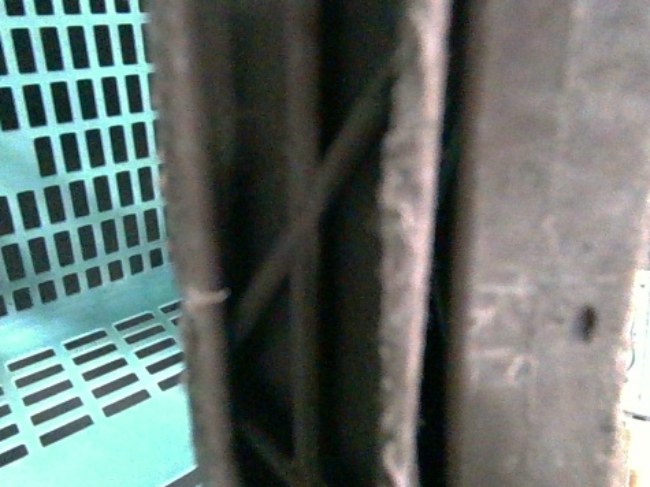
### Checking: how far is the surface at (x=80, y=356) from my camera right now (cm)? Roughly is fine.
28

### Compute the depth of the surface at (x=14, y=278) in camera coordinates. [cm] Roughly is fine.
27

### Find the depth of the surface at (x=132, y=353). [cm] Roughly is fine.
29

